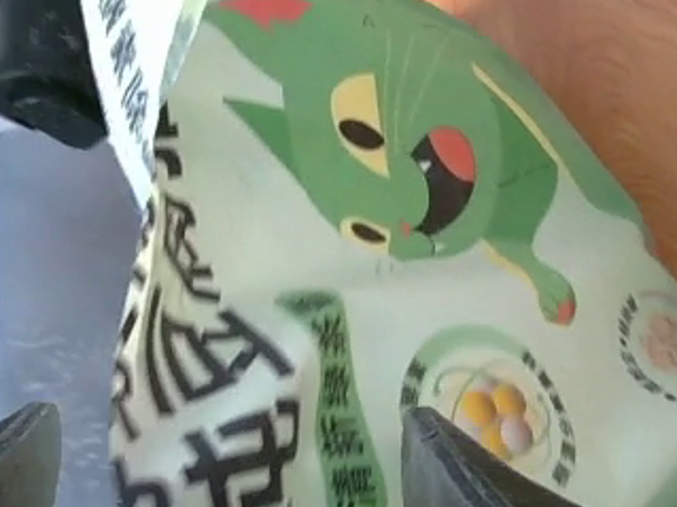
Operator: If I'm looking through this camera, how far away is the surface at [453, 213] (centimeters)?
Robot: 20.2 centimeters.
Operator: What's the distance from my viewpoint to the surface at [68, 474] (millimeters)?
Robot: 603 millimeters.
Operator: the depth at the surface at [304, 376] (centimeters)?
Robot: 15.2 centimeters.
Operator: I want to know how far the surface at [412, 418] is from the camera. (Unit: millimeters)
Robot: 141 millimeters.
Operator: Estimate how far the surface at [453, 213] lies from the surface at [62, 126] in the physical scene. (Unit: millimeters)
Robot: 297 millimeters.
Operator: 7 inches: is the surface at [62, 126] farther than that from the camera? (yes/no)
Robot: Yes.
